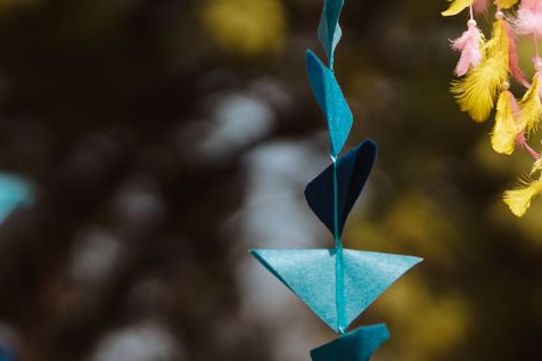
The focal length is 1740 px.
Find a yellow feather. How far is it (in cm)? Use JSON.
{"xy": [485, 76], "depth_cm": 123.7}
